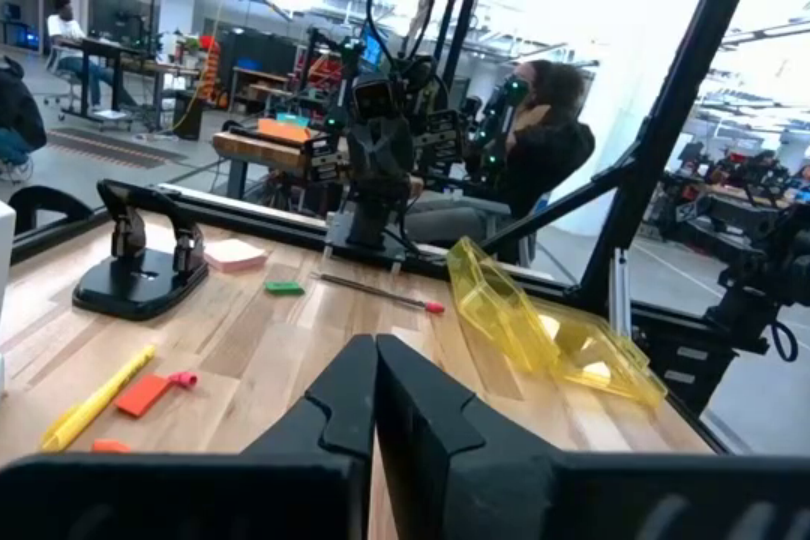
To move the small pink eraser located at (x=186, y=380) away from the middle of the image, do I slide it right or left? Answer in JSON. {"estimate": "left"}
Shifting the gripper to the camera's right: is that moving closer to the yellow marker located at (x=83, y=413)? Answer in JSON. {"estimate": "no"}
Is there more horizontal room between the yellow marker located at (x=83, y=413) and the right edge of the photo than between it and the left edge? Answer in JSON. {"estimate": "yes"}
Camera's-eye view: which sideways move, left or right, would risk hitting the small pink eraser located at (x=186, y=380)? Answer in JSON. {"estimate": "left"}
